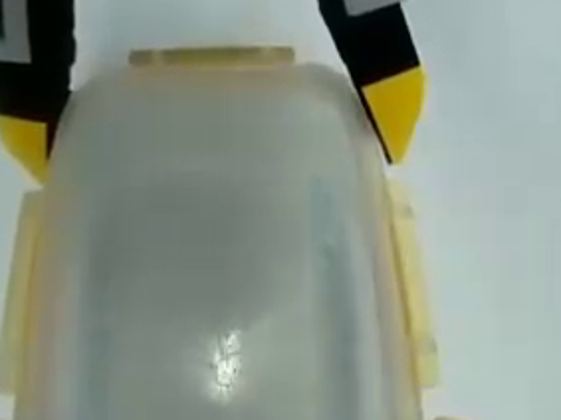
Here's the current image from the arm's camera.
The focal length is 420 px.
Measured from the camera, the spot at (550, 282) is 20.3cm away.
The range from the camera to the spot at (211, 100) is 14.5cm.
The straight-line distance between the spot at (409, 113) and the spot at (472, 54) is 21.9cm.
